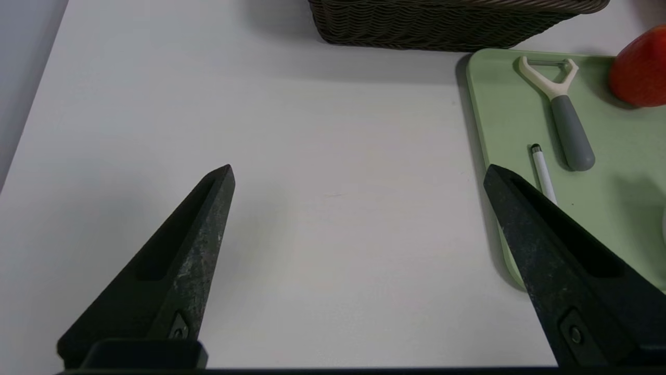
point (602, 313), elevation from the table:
221 millimetres
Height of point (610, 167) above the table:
0 millimetres
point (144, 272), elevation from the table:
207 millimetres
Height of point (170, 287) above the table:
211 millimetres
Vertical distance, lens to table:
289 millimetres
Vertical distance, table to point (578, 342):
211 millimetres
